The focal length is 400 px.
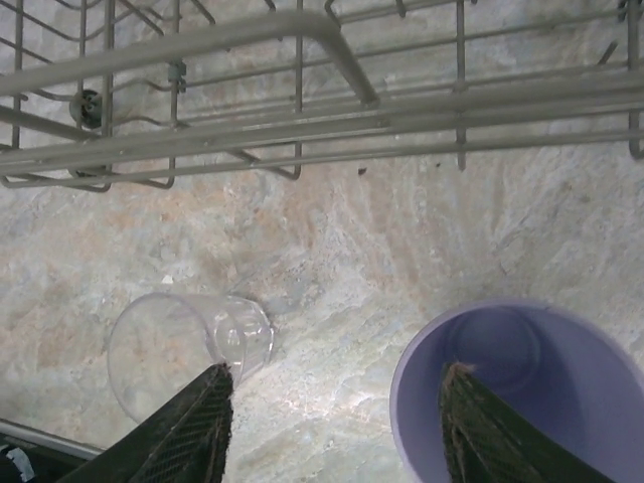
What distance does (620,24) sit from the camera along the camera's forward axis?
0.790ft

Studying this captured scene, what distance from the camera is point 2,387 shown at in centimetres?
41.0

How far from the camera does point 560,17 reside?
25.3cm

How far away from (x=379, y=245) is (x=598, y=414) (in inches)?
6.23

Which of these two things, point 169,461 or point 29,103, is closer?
point 169,461

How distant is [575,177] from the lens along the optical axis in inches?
9.63

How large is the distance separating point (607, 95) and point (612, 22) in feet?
0.62

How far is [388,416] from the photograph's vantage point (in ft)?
0.90

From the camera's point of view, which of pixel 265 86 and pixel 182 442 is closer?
pixel 182 442

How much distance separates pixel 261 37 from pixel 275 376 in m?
0.27

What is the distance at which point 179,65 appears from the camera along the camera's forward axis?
1.028 feet

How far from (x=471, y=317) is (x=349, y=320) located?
0.08m

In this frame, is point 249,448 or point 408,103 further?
point 249,448

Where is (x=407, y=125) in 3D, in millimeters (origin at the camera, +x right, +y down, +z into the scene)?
(29, -41, 139)

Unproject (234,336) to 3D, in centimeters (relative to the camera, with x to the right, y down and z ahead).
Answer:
(-7.3, 7.6, 31.6)

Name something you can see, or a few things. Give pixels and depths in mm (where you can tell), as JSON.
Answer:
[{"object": "lavender cup", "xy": [523, 382], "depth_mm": 241}, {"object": "clear cup", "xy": [186, 347]}]

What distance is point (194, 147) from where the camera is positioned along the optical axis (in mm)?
172

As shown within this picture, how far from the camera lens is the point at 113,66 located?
3.95 inches
